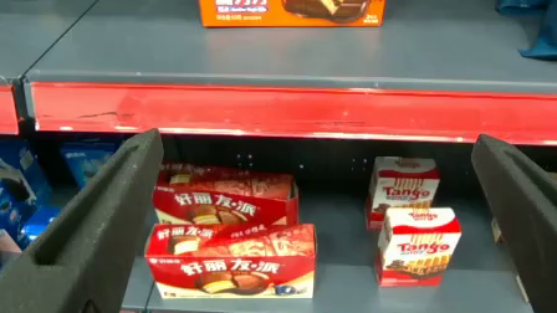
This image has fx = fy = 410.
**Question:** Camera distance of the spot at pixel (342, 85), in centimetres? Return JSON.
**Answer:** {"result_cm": 31.8}

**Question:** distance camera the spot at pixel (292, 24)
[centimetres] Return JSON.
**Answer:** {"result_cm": 38.5}

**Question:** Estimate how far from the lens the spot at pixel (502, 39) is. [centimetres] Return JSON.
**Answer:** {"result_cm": 36.8}

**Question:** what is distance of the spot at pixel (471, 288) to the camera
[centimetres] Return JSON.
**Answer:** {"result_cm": 64.6}

